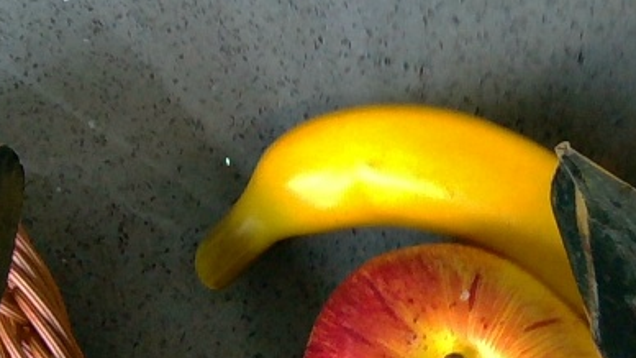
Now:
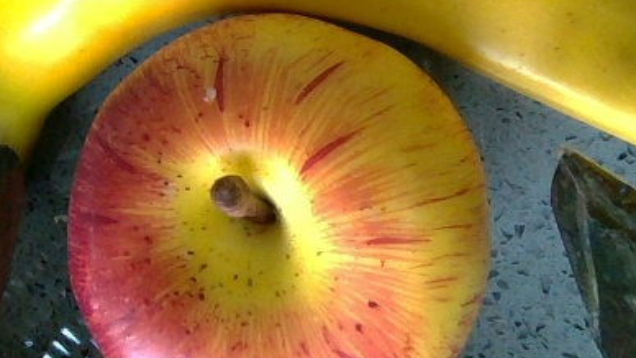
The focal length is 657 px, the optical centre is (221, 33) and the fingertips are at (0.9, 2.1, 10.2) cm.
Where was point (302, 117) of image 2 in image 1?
[526, 342]
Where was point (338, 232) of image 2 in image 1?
out of view
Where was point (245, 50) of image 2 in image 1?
[495, 277]
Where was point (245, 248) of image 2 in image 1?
out of view
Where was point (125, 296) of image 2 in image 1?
out of view
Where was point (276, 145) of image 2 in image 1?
[501, 350]
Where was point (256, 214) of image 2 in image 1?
out of view
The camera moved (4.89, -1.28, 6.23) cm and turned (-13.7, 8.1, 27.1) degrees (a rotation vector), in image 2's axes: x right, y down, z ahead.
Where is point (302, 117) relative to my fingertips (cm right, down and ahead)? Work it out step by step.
Same point in image 1: (526, 342)
Lens distortion: small
With the camera's turn undone = (526, 342) rotated by (13.7, -8.1, -27.1) degrees = (469, 30)
Shift in x = 469 - 302 = 167 px
Pixels from centre = 469 - 221 = 248 px
Depth = (focal length * move right - pixels from centre * move ahead) / shift = (657 * 4.89 - 248 * 6.23) / 167 = (3212.73 - 1545.04) / 167 = 1667.69 / 167 = 10.0 cm
Right of the camera = (x - centre x) * depth / focal length = (302 - 221) * 10.0 / 657 = 1.2 cm
Down from the camera = (y - centre y) * depth / focal length = (117 - 33) * 10.0 / 657 = 1.3 cm
From the fingertips = (right, down, depth) - fingertips = (1.2, 1.3, 10.0) - (0.9, 2.1, 10.2) = (0.3, -0.8, -0.2) cm
Between the fingers? yes
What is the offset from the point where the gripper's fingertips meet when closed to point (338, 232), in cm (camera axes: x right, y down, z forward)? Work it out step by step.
Same point in image 1: out of view, so can't triangulate
Estimated depth ≈ 9.2 cm
Right of the camera = (x - centre x) * depth / focal length = (338 - 221) * 9.2 / 657 = 1.6 cm
Down from the camera = (y - centre y) * depth / focal length = (232 - 33) * 9.2 / 657 = 2.8 cm
From the fingertips = (right, down, depth) - fingertips = (1.6, 2.8, 9.2) - (0.9, 2.1, 10.2) = (0.7, 0.7, -1.0) cm
Between the fingers? yes
